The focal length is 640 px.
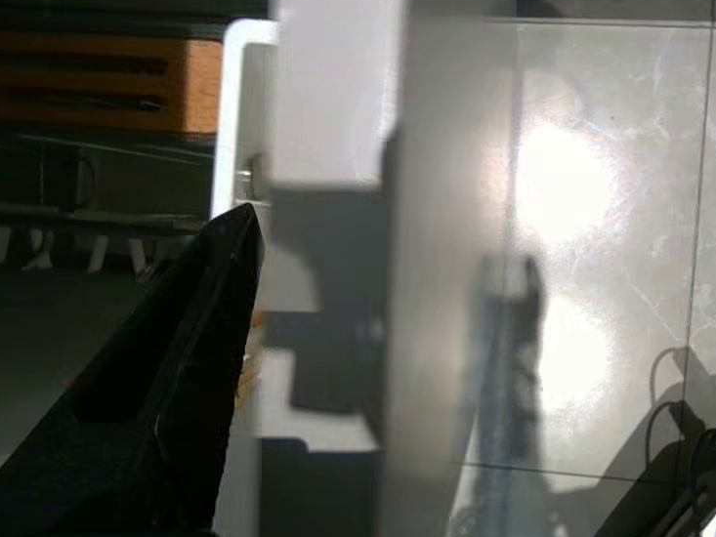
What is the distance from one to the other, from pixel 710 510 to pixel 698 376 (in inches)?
9.98

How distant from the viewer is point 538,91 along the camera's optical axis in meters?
0.800

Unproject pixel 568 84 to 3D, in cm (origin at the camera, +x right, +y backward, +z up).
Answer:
(27.3, -78.8, 24.0)

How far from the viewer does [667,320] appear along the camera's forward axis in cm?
77.8

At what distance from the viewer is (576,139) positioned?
0.793 m

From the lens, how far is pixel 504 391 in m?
0.848

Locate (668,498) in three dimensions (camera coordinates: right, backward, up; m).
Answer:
(0.420, -0.811, -0.313)

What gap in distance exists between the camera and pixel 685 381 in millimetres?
784

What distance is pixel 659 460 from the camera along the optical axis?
2.651ft

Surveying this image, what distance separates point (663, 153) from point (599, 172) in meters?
0.084

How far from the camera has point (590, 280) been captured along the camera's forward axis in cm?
80.1

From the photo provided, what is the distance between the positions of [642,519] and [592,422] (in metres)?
0.153

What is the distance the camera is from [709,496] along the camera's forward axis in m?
0.583

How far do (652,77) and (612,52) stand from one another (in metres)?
0.060
